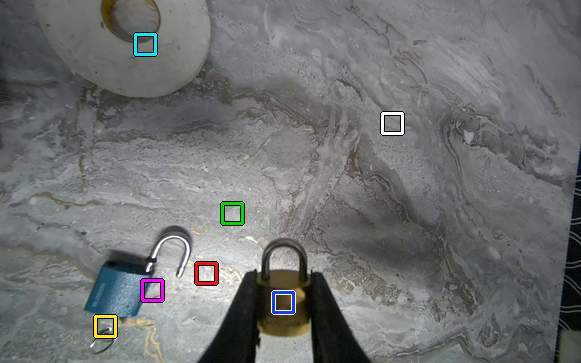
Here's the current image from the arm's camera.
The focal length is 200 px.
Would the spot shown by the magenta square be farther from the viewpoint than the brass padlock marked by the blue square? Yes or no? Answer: Yes.
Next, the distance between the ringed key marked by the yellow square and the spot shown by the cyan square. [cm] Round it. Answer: 23
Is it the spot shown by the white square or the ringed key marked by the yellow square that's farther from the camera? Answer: spot shown by the white square
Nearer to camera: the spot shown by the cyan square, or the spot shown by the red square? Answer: spot shown by the cyan square
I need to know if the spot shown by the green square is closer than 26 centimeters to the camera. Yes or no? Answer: Yes.
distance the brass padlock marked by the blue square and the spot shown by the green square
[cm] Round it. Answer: 14
